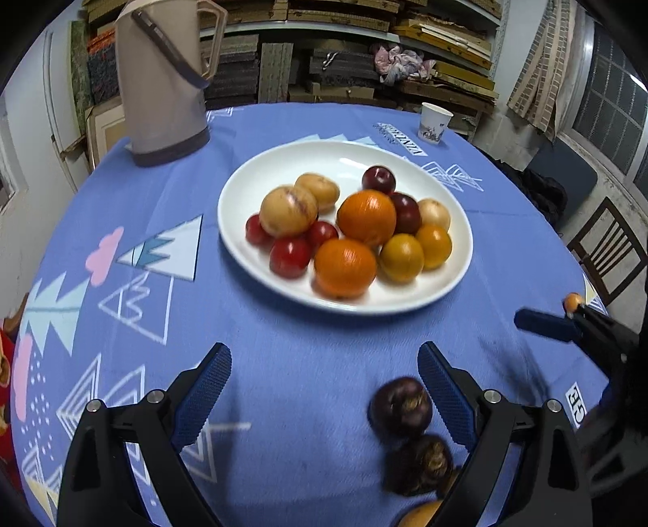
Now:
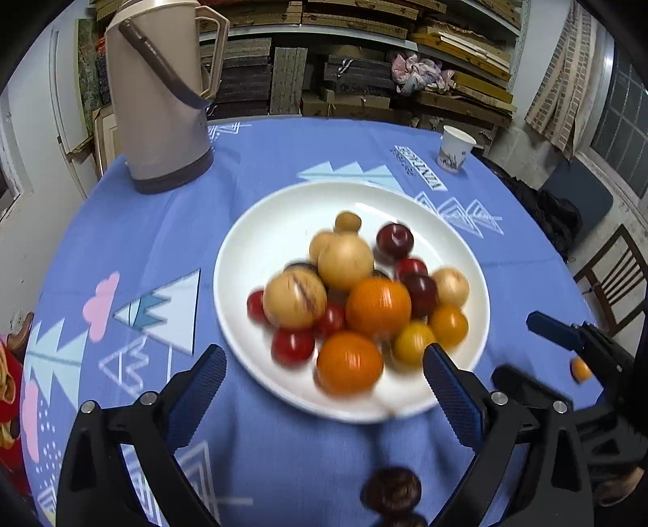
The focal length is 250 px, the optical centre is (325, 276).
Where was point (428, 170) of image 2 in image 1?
[409, 141]
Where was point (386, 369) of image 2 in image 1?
[378, 278]
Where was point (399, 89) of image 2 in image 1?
[382, 79]
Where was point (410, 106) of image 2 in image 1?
[393, 96]
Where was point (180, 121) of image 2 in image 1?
[183, 98]
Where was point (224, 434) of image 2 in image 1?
hidden
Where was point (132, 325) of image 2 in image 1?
[135, 265]
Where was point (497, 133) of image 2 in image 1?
[480, 120]
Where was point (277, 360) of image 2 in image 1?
[275, 269]
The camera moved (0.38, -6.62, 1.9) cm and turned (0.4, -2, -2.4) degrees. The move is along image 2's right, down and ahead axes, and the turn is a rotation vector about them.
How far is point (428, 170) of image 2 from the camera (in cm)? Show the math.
Match in image 1: (409, 141)
Lens distortion: too large to triangulate
Depth ≈ 42.0 cm
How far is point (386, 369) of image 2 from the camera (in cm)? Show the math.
Match in image 1: (378, 278)
Lens distortion: too large to triangulate
Depth ≈ 18.8 cm
